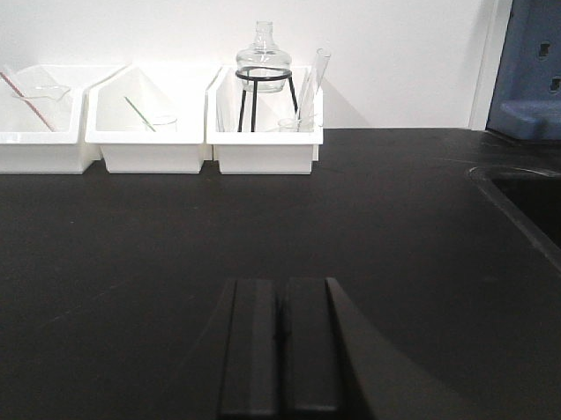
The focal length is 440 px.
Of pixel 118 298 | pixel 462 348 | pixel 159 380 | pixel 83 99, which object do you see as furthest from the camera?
pixel 83 99

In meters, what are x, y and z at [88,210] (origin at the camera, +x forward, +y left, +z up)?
(0.496, 0.217, -0.001)

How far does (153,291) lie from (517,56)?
702 mm

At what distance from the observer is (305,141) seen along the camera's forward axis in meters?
0.581

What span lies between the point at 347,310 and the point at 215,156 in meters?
0.529

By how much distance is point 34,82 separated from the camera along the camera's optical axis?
0.721 meters

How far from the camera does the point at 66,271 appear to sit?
0.396 meters

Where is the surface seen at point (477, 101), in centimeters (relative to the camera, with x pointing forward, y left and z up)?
(79.0, -35.8, 19.8)

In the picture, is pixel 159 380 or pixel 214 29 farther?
pixel 214 29

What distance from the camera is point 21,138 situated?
576 millimetres

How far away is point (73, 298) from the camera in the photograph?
14.36 inches

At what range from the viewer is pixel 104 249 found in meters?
0.428

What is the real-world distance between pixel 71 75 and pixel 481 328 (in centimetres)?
71.7

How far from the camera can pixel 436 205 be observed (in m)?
0.531

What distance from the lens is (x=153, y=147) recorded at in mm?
586

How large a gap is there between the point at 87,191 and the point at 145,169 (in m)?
0.088

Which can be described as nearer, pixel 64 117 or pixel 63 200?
pixel 63 200
